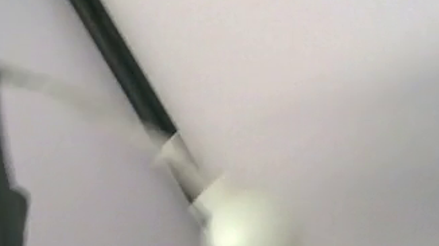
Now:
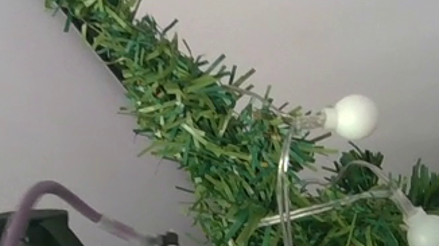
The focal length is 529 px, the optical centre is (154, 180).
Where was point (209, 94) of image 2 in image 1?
out of view
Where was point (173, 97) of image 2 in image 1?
out of view
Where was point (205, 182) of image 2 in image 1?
moved
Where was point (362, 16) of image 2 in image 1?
out of view
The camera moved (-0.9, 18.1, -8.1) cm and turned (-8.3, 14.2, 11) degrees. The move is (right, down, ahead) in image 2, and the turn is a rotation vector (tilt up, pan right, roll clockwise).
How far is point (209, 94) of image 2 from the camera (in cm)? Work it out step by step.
In image 1: out of view, so can't triangulate
Estimated depth ≈ 20.6 cm
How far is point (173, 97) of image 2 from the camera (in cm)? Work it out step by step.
In image 1: out of view, so can't triangulate
Estimated depth ≈ 21.0 cm
